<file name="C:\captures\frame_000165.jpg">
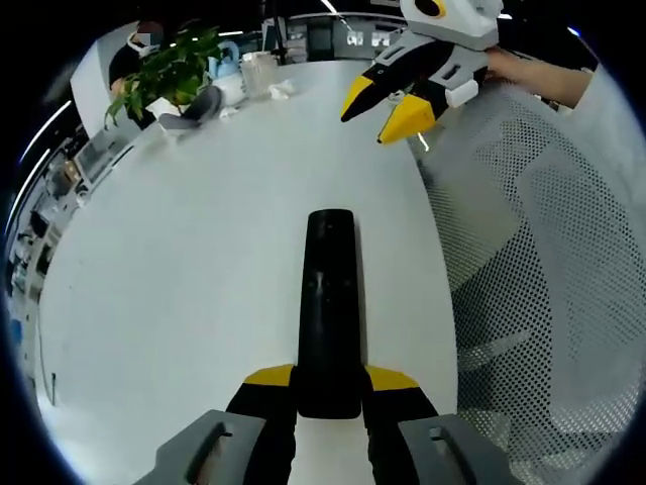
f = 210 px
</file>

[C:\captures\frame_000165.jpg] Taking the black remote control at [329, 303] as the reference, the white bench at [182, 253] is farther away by 58 millimetres.
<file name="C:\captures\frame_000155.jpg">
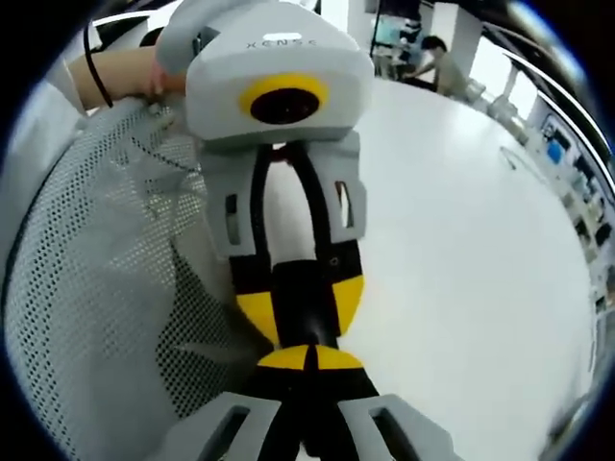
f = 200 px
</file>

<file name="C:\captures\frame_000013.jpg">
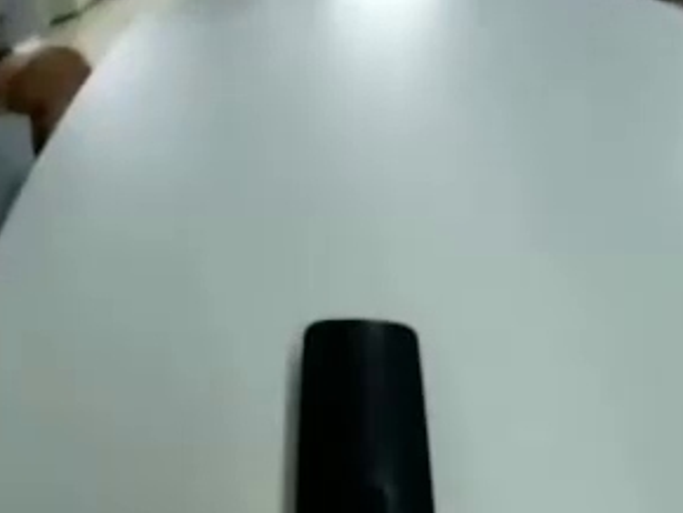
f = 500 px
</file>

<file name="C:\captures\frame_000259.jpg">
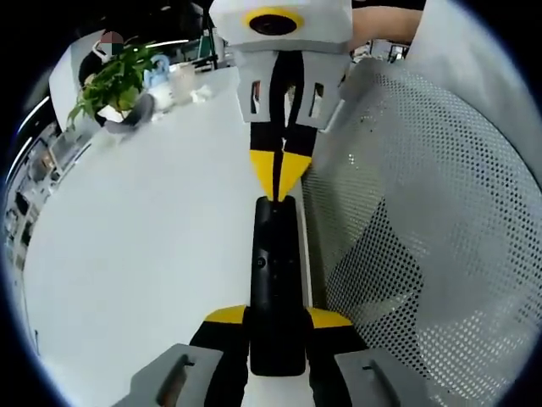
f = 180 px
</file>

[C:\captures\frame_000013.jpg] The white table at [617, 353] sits 160 millimetres from the camera.
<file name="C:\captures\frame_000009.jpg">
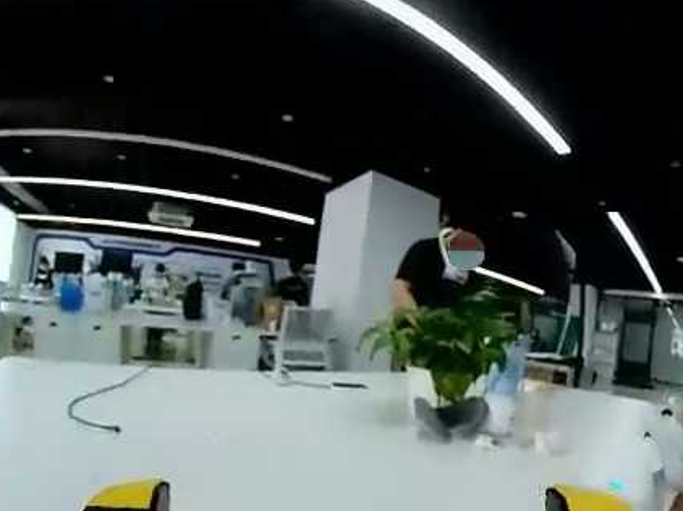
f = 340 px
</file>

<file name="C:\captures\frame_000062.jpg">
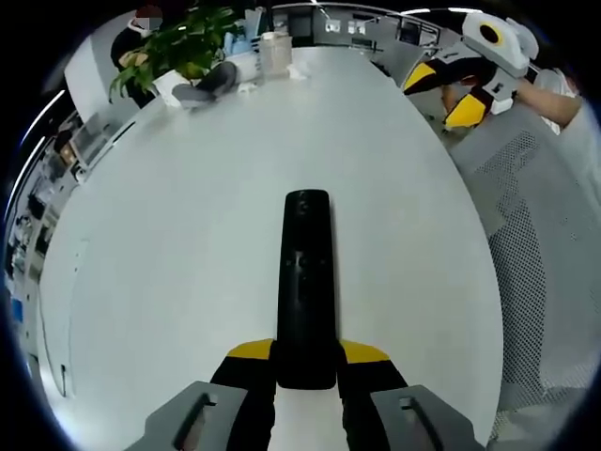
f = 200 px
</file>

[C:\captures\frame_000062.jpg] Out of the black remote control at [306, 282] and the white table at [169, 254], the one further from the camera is the white table.
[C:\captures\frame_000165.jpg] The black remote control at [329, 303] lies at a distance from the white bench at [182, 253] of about 166 millimetres.
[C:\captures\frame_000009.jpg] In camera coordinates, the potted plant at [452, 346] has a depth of 703 millimetres.
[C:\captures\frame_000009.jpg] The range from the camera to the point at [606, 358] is 4019 millimetres.
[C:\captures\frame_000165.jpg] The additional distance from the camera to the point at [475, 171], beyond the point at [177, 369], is 49 millimetres.
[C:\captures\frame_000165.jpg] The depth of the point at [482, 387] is 112 millimetres.
